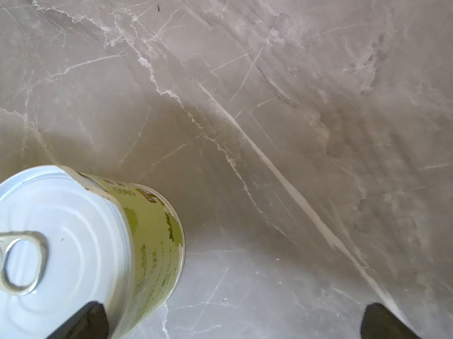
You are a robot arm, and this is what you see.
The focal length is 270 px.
Q1. left or right to line up w/ the green can seen at (x=156, y=242)? Return JSON.
A1. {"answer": "left"}

Q2. how far do the fingers have to go forward to get to the green can seen at (x=156, y=242)
Give it in mm. Return JSON.
A2. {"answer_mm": 33}

